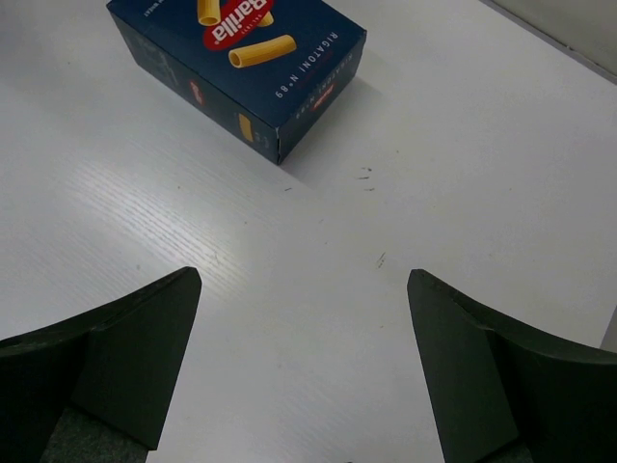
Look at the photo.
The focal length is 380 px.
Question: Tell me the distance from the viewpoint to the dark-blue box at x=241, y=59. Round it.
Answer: Approximately 13 inches.

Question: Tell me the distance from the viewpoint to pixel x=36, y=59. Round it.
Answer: Approximately 15 inches.

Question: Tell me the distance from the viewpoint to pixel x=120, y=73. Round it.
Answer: Approximately 16 inches.

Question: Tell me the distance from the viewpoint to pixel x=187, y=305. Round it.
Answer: Approximately 5 inches.

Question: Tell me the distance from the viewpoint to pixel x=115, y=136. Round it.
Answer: Approximately 15 inches.

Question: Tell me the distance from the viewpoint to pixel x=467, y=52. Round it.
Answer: Approximately 18 inches.

